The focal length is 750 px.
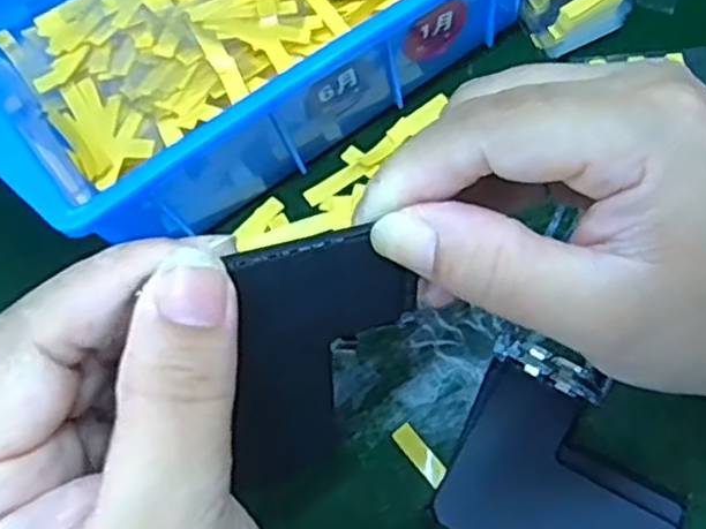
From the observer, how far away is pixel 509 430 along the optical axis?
9.95 inches

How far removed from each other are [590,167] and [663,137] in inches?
0.63

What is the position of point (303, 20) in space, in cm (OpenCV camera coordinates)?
(-1.6, -9.6, 30.3)

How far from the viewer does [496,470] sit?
0.249 m

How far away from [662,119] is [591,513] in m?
0.148

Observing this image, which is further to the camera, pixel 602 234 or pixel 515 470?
pixel 515 470

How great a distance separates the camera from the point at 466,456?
0.253 meters

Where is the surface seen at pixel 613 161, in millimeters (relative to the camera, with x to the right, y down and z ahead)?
(53, -21, 144)

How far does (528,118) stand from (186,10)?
0.651ft

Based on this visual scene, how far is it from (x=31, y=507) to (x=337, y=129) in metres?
0.199

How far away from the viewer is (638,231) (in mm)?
149

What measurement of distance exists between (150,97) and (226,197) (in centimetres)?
4.5

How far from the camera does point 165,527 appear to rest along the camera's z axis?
0.143 m

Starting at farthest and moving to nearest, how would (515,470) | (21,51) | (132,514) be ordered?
(21,51) → (515,470) → (132,514)

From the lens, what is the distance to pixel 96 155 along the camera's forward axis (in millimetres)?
306

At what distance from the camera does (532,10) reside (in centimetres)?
31.3

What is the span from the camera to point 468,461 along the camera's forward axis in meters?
0.252

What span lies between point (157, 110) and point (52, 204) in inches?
2.54

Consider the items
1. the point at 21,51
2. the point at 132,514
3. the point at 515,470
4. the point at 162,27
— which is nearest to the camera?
the point at 132,514

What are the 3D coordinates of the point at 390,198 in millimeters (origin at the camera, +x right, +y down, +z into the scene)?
(9, -14, 167)

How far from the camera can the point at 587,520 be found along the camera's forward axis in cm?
23.8

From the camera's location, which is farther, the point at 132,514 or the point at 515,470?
the point at 515,470
